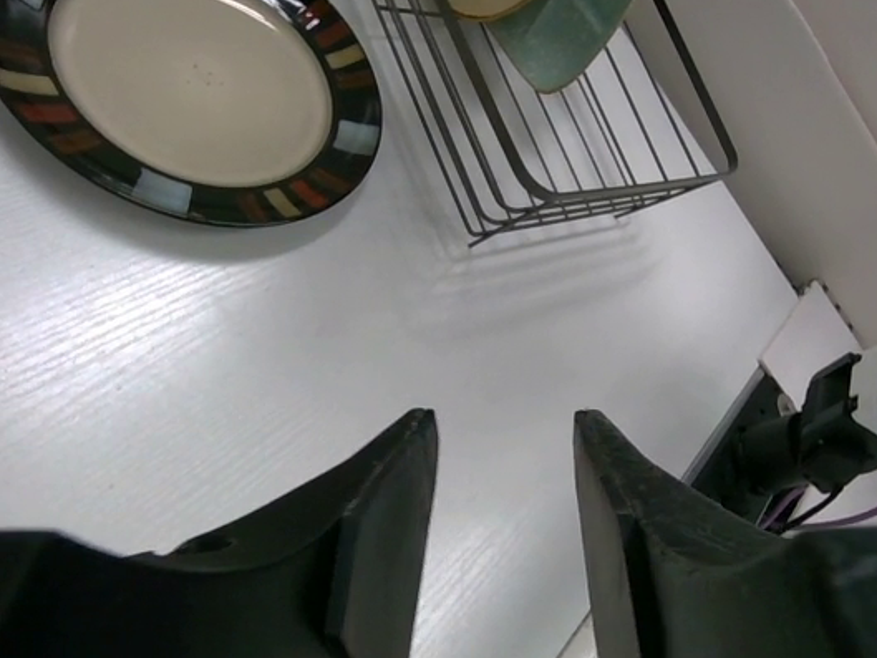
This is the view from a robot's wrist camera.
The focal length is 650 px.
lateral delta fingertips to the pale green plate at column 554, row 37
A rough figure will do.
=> 28 mm right
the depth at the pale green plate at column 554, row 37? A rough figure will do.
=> 511 mm
